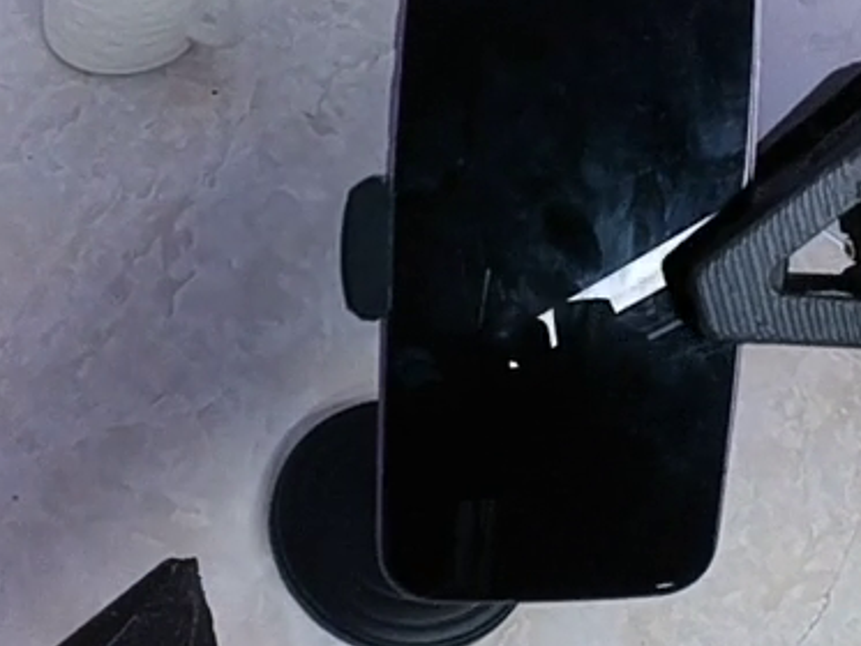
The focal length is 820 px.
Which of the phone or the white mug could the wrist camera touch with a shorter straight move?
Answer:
the phone
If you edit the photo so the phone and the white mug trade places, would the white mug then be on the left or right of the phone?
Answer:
right
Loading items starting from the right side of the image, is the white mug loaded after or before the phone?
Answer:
after
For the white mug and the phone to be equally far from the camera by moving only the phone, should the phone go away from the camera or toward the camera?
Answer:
away from the camera
